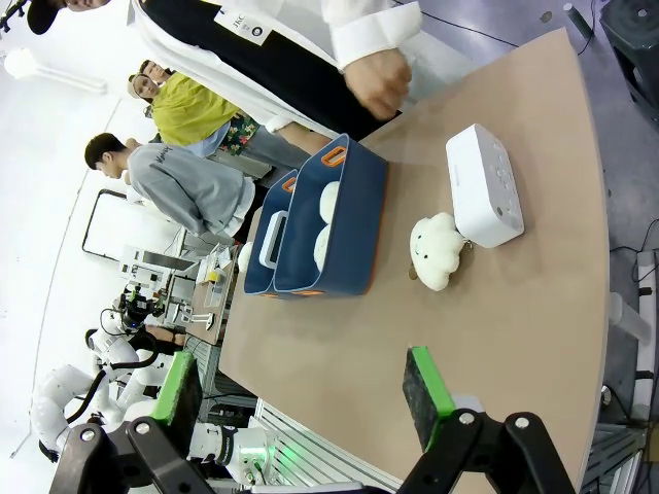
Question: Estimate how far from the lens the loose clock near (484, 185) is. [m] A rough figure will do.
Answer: roughly 0.35m

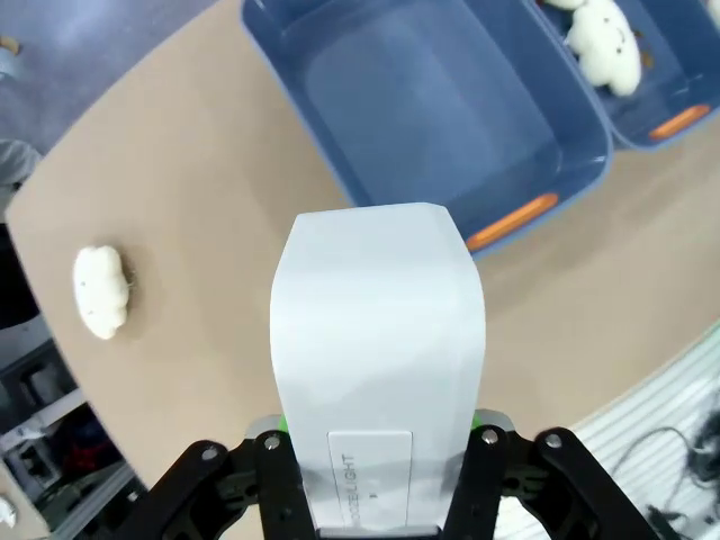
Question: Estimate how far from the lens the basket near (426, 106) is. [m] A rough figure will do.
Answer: roughly 0.35m

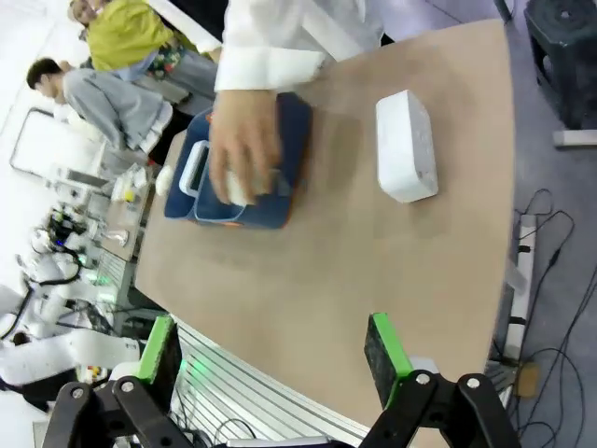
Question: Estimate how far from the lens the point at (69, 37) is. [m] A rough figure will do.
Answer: roughly 3.90m

